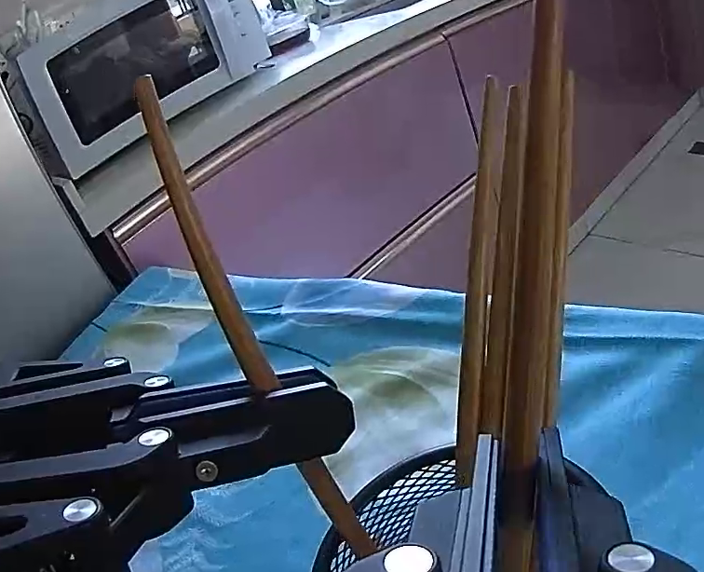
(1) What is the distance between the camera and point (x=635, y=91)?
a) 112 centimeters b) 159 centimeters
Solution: b) 159 centimeters
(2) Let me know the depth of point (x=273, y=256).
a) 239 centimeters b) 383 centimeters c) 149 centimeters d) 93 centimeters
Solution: d) 93 centimeters
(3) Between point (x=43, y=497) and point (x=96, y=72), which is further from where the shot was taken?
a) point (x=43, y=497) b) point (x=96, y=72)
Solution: b) point (x=96, y=72)
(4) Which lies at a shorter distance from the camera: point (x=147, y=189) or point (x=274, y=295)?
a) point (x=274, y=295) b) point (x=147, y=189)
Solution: a) point (x=274, y=295)
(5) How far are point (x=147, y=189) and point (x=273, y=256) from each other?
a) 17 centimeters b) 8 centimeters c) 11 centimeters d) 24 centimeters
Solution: d) 24 centimeters
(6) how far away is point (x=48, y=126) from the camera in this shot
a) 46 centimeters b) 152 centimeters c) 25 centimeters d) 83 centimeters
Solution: d) 83 centimeters
